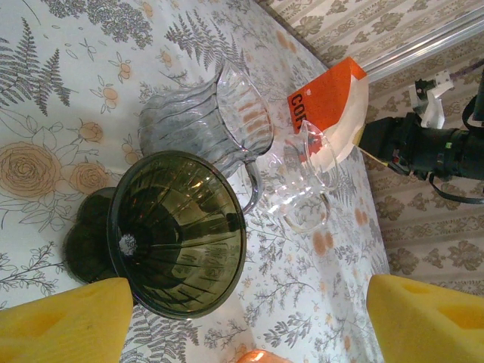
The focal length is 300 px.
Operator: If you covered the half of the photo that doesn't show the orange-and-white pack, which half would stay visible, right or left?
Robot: right
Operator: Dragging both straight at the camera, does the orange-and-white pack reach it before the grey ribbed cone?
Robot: no
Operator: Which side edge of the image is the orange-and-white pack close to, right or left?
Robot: right
